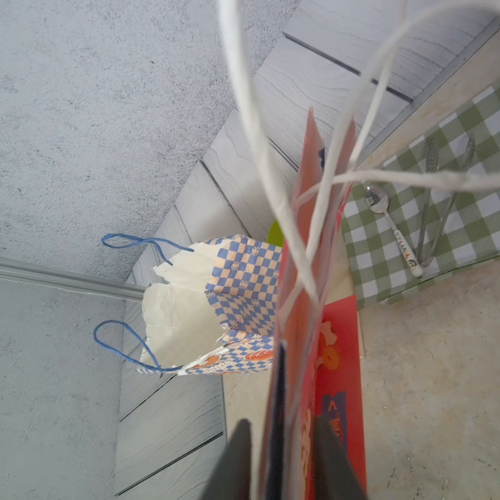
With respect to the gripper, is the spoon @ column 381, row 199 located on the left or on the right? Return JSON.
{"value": "right"}
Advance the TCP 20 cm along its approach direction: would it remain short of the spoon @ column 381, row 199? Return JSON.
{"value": true}
